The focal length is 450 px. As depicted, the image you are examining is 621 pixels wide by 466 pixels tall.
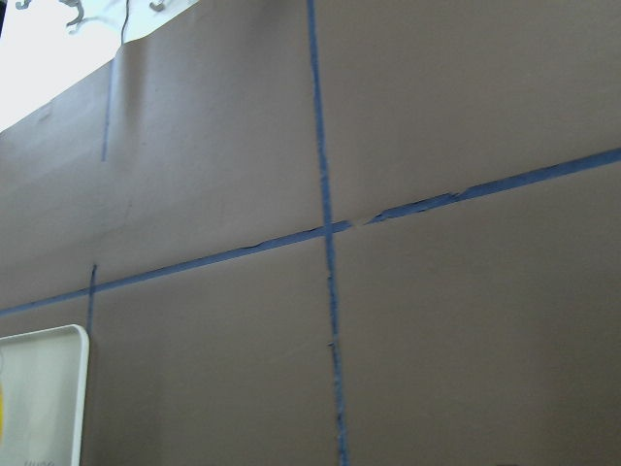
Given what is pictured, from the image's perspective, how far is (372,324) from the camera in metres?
0.40

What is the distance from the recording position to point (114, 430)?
1.828ft

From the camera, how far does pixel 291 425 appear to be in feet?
1.39

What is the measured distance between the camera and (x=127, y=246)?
62.8cm

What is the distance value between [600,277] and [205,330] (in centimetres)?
38.8

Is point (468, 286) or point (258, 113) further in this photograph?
point (258, 113)

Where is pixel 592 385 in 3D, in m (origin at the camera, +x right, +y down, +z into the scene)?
(0.191, 0.105, 0.305)

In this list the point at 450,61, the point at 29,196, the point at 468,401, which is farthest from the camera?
the point at 29,196

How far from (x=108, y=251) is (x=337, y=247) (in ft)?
1.26

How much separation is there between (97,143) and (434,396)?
64.9cm

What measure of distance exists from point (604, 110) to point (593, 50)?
2.06 inches

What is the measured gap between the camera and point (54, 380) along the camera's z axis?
2.126ft

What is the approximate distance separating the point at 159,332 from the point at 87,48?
2.746ft

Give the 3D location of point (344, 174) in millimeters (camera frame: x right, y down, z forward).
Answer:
(34, -58, 455)

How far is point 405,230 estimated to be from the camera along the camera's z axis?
40.5 centimetres

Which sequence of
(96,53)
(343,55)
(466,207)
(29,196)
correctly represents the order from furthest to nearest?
(96,53), (29,196), (343,55), (466,207)

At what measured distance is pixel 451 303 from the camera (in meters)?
0.37

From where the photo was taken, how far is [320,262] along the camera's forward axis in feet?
1.47

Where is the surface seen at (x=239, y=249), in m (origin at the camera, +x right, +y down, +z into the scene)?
(-0.083, 0.021, 0.511)

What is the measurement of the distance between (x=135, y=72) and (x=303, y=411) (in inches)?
23.10

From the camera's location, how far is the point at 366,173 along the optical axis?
441mm

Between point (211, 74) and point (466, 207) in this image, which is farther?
point (211, 74)

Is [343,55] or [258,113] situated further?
[258,113]
